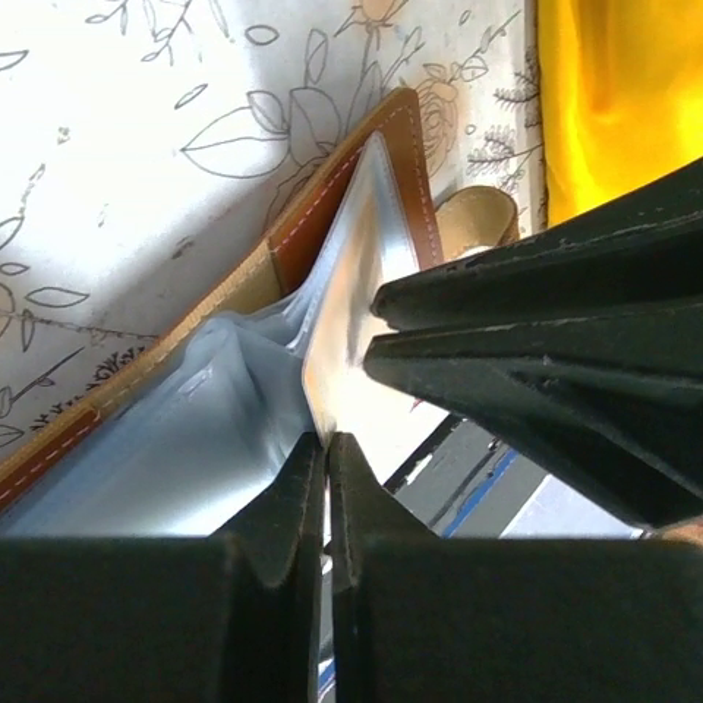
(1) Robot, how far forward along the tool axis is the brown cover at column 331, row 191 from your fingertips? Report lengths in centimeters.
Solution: Approximately 3.6 centimeters.
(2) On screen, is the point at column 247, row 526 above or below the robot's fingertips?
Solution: Below.
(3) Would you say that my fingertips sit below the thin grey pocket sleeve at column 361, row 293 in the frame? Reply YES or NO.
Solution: YES.
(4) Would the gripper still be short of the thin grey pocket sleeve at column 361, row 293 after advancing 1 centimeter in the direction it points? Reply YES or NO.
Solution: YES
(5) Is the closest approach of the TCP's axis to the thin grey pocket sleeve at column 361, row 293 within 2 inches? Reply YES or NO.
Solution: YES
